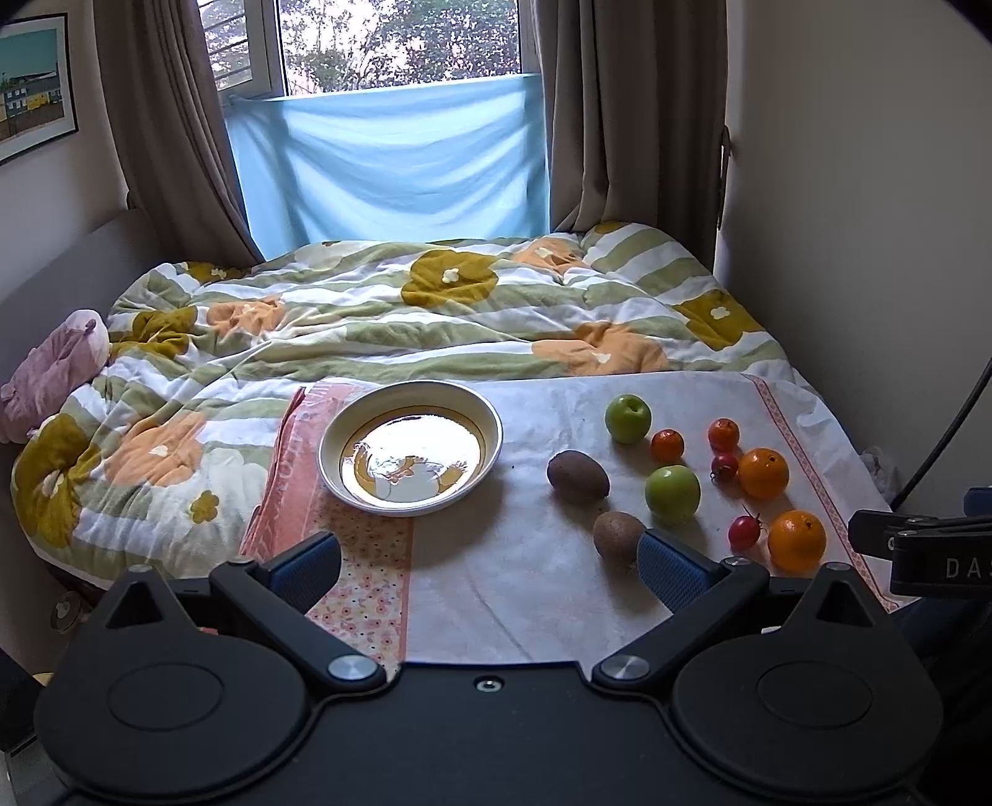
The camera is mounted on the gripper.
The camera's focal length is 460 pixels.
1. Would the green apple located at (x=628, y=415) go between two walls 3 cm apart? (Y/N)
N
2. Compare the depth of the flowered quilt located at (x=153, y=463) and the white bowl. Which is farther?
The flowered quilt
3. How far back from the lens is the green apple located at (x=628, y=415), in cm?
~48.5 cm
